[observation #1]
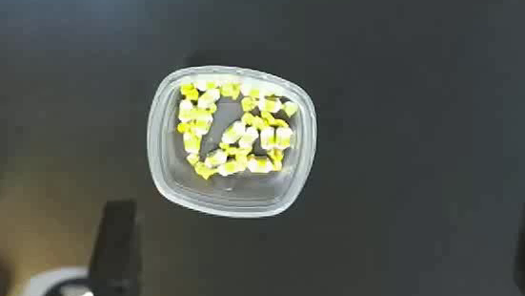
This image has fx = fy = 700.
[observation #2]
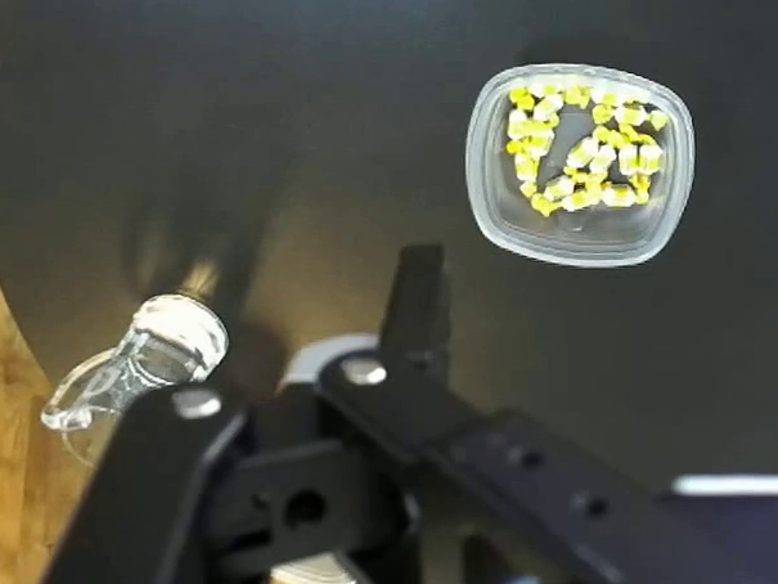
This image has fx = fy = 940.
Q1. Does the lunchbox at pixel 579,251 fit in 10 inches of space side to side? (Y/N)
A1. Y

